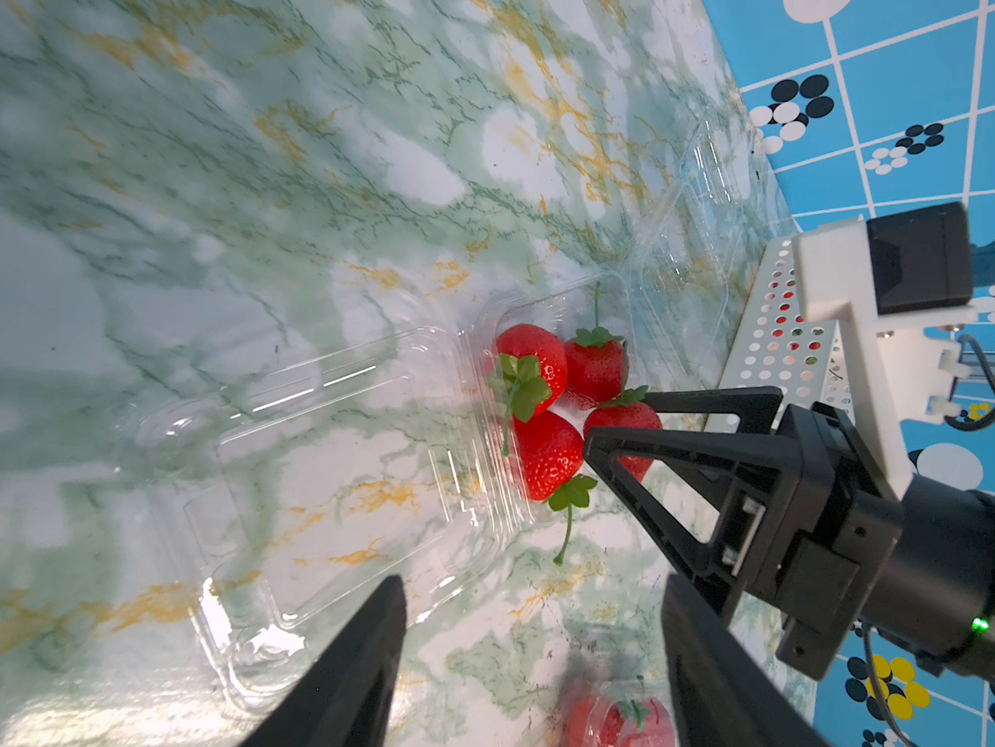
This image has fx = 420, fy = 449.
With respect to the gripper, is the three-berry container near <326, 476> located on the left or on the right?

Left.

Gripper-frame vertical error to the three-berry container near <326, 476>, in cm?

2.1 centimetres down.

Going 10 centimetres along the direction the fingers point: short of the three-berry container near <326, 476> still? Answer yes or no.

No.

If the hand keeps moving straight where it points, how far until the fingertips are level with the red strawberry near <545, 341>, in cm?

~11.4 centimetres.

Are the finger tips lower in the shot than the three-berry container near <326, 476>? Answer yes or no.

Yes.

